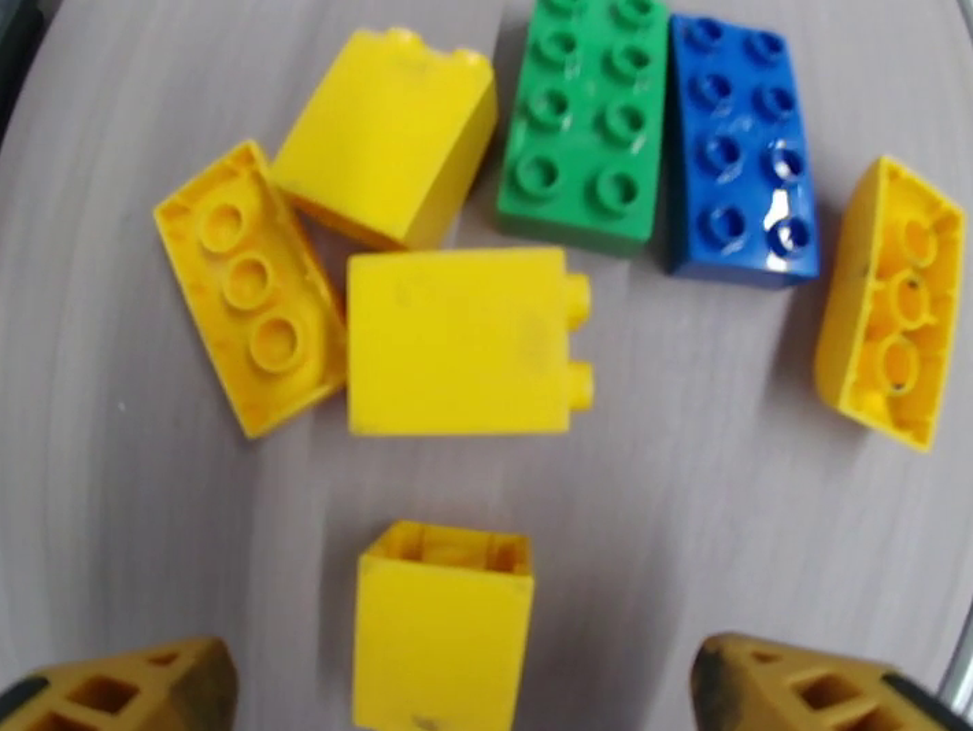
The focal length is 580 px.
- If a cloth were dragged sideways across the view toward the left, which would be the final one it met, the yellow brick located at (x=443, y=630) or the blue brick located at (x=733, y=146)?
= the yellow brick
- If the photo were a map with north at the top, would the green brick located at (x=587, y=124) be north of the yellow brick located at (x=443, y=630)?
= yes
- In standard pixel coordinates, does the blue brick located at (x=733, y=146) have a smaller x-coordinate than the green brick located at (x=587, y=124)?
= no
